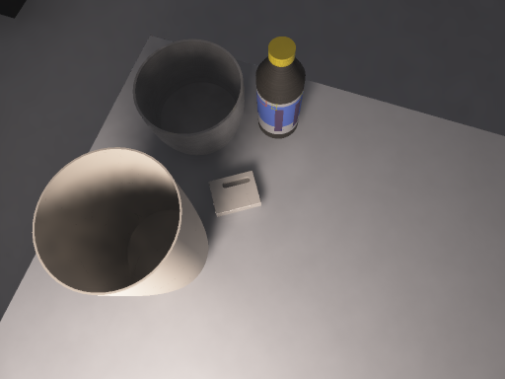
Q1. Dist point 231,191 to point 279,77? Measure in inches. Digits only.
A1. 6.7

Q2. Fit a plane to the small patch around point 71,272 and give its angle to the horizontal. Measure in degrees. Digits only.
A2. 90

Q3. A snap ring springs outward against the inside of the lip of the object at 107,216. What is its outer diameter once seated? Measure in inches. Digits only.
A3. 5.0

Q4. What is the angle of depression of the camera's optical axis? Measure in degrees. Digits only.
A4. 73

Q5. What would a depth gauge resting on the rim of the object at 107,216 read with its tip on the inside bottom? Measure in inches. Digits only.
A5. 7.7

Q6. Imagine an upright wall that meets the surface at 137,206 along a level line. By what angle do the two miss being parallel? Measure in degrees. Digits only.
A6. 4

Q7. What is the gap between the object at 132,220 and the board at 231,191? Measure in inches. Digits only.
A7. 0.9

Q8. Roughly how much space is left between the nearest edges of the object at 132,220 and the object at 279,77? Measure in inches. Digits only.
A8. 6.1

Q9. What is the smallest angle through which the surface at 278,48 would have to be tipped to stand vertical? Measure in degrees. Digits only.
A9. 90

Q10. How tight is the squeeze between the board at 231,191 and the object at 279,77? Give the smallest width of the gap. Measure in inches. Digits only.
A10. 2.5

